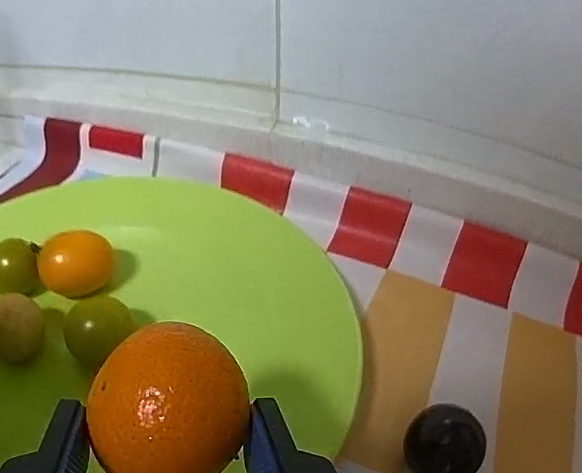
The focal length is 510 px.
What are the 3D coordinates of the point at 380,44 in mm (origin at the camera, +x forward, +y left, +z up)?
(243, -48, 95)

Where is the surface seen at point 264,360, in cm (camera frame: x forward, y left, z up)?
(19.4, 0.9, -4.7)

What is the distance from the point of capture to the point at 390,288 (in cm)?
24.7

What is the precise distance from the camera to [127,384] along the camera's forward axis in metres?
0.101

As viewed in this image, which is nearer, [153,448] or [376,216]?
[153,448]

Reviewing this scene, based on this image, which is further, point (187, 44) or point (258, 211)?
point (187, 44)

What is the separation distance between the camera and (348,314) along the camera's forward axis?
0.666 ft

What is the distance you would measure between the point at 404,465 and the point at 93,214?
0.193 meters

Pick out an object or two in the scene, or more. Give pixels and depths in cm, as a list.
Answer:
- dark round fruit [444, 441]: 15.9 cm
- green plate [242, 235]: 24.4 cm

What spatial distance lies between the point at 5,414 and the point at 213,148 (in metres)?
0.184

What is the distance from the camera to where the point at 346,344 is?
191mm

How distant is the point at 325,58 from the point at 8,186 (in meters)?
0.216

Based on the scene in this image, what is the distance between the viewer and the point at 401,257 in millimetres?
263

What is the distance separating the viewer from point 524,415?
0.193m

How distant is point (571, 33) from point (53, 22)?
0.303m

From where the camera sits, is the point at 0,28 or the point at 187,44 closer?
the point at 187,44

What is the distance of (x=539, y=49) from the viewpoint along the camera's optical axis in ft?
0.704

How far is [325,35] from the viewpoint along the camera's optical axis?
24.9 cm
